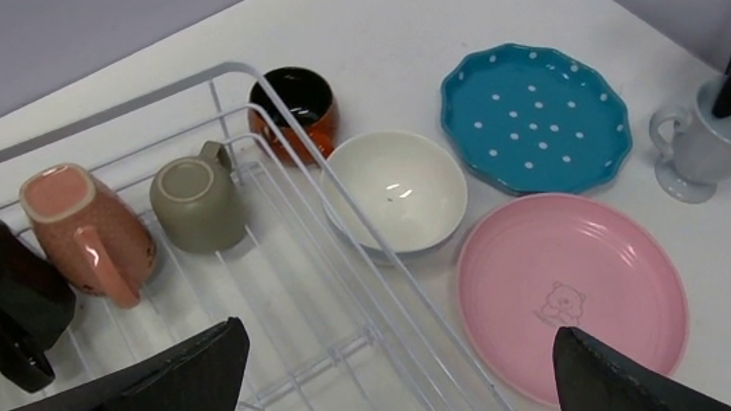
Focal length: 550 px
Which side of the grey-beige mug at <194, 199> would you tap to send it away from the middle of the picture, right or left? right
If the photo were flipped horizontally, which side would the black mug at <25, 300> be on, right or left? right
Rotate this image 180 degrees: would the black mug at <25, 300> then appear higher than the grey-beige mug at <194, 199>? yes
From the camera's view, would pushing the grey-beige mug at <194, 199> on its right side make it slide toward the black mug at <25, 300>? yes
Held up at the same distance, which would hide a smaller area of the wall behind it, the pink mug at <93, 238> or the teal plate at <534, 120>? the pink mug
